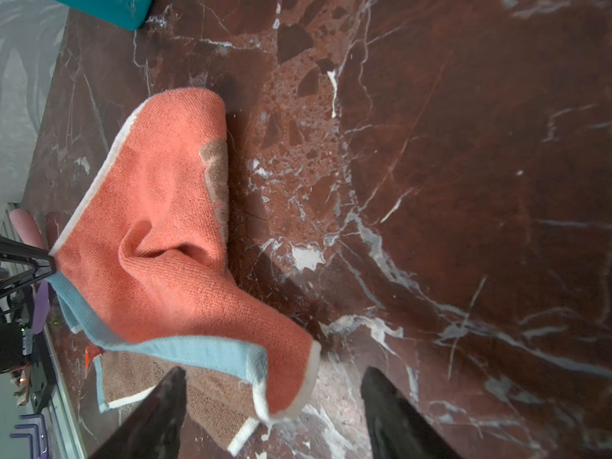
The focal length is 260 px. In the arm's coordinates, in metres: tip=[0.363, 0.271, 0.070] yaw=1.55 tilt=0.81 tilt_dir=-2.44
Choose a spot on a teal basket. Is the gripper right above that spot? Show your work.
Teal basket: pixel (131, 20)
Where the gripper would land: (318, 345)
Gap right in the image ≈ -0.195 m
Gap up in the image ≈ 0.269 m
Image right, in the arm's axes = (cos(yaw), sin(yaw)) = (cos(1.55), sin(1.55)) = (0.021, 1.000)
Image up, in the arm's axes = (-sin(yaw), cos(yaw)) = (-1.000, 0.021)
Move = gap right × image right + gap up × image up = -0.195 × (0.021, 1.000) + 0.269 × (-1.000, 0.021) = (-0.273, -0.189) m
Target = tip + move = (0.363, 0.271) + (-0.273, -0.189) = (0.090, 0.082) m
Length of the move = √((-0.273)² + (-0.189)²) = 0.332 m
Lined up (within 0.02 m)? 0.332 ≥ 0.02, so no
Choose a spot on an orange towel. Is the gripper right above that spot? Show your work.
Orange towel: pixel (144, 284)
Where the gripper would land: (318, 345)
Gap right in the image ≈ -0.123 m
Gap up in the image ≈ 0.024 m
Image right, in the arm's axes = (cos(yaw), sin(yaw)) = (cos(1.55), sin(1.55)) = (0.021, 1.000)
Image up, in the arm's axes = (-sin(yaw), cos(yaw)) = (-1.000, 0.021)
Move = gap right × image right + gap up × image up = -0.123 × (0.021, 1.000) + 0.024 × (-1.000, 0.021) = (-0.027, -0.122) m
Target = tip + move = (0.363, 0.271) + (-0.027, -0.122) = (0.336, 0.149) m
Length of the move = √((-0.027)² + (-0.122)²) = 0.125 m
Lined up (within 0.02 m)? 0.125 ≥ 0.02, so no
